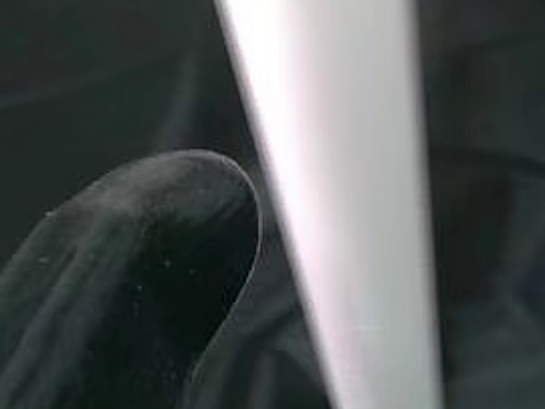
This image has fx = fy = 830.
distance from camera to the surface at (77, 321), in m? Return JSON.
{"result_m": 0.068}
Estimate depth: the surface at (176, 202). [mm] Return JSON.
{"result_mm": 84}
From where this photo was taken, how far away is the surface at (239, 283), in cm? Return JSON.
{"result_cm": 10.1}
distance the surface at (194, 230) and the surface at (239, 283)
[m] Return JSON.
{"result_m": 0.018}
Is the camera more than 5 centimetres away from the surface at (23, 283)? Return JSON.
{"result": true}
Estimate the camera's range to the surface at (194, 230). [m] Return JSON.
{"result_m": 0.085}
